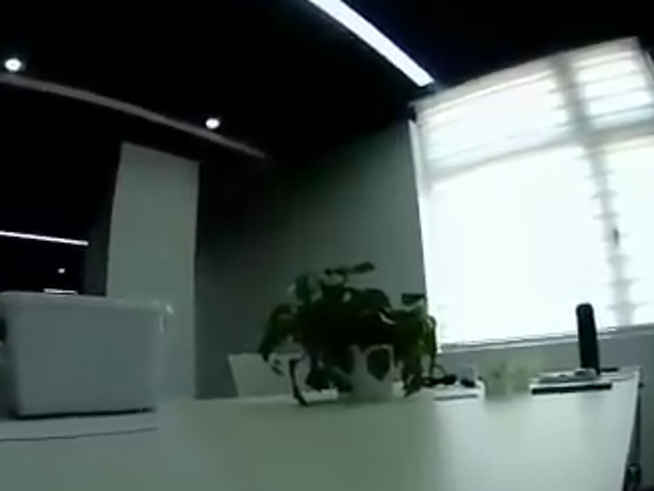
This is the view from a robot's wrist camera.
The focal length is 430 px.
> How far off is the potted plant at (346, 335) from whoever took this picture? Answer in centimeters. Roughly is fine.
About 93 cm
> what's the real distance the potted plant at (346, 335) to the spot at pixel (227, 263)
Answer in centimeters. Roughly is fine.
About 300 cm
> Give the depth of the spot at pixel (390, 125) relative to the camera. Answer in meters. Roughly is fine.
About 2.98 m
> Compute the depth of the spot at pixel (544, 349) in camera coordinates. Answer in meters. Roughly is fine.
About 1.93 m
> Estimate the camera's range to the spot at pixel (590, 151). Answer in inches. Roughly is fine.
About 81 in
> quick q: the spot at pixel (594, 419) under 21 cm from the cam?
Nope
